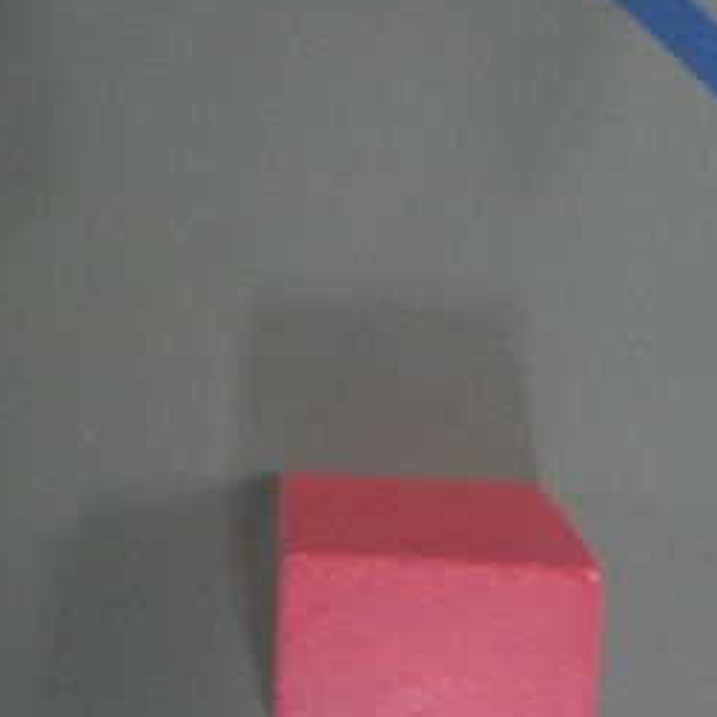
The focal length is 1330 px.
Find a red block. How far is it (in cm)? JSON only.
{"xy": [440, 603], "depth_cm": 20.5}
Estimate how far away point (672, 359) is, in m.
0.256
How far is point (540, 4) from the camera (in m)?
0.248
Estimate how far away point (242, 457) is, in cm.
25.1
